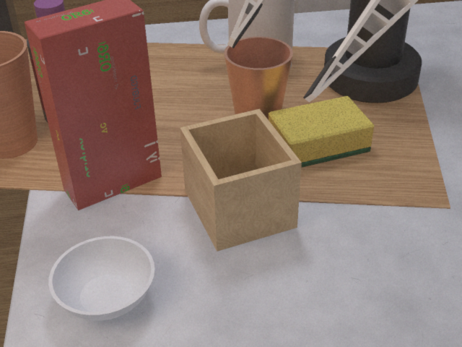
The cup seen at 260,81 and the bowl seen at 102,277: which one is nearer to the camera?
The bowl.
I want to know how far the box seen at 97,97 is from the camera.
0.574 m.
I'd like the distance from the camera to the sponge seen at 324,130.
0.666 m.
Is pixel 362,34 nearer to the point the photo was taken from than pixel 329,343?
No.
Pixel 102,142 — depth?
0.602 m.
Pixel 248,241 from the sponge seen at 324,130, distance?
0.152 m.
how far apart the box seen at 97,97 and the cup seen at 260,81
0.188 m.
